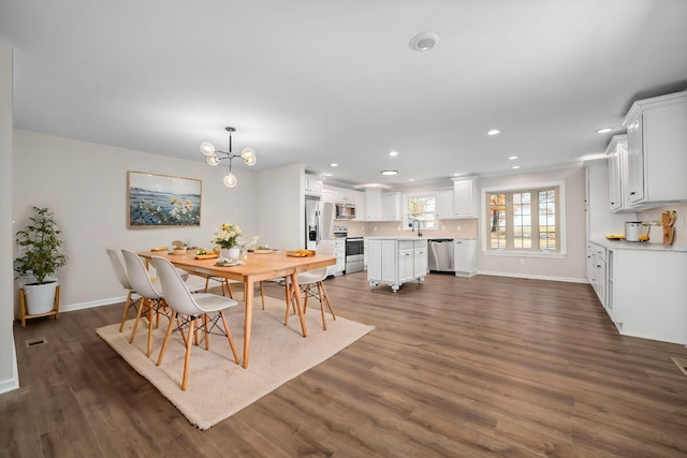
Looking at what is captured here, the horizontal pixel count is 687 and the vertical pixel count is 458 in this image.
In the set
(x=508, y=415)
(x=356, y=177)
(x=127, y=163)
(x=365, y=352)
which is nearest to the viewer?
(x=508, y=415)

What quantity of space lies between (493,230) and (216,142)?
6.15 m

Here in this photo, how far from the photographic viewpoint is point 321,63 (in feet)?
7.02

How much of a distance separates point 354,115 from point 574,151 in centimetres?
398

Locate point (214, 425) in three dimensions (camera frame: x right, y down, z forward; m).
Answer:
(-0.74, 1.13, 1.61)

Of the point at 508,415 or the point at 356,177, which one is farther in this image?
the point at 356,177

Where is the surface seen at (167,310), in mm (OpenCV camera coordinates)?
(-2362, 1098, 3787)

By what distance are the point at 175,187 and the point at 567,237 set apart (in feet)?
24.9

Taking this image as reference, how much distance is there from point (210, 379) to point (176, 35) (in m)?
2.39

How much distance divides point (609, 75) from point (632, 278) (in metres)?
1.97

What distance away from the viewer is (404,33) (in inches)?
71.1

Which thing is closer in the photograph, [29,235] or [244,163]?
[29,235]

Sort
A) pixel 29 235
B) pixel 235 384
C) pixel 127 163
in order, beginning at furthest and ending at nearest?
1. pixel 127 163
2. pixel 29 235
3. pixel 235 384

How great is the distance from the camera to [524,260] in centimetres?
620

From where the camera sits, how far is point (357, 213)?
306 inches

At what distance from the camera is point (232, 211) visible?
5766 millimetres

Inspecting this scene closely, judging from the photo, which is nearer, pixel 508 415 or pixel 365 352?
pixel 508 415

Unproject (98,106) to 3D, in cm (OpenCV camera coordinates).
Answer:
(-250, -125, 287)

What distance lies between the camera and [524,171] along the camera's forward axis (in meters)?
6.09

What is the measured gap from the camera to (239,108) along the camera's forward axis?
2.93 metres

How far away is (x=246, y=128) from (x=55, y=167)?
272cm

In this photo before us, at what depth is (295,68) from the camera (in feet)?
7.20

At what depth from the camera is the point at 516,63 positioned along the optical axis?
2139 millimetres
